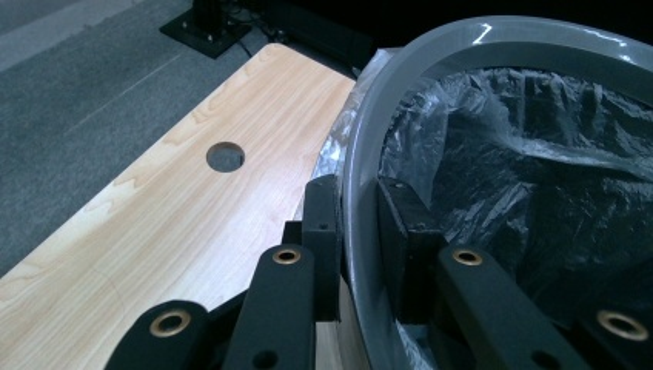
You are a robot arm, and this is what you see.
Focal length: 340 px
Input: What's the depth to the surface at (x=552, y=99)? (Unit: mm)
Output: 198 millimetres.
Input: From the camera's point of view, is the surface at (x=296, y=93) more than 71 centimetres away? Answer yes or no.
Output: No.
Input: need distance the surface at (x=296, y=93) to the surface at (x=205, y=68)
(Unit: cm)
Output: 107 centimetres.
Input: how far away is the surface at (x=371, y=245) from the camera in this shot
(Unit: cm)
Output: 9 centimetres.
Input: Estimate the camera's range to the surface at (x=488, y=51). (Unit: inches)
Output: 7 inches.
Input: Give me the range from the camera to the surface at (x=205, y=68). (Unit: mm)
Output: 1417 millimetres.
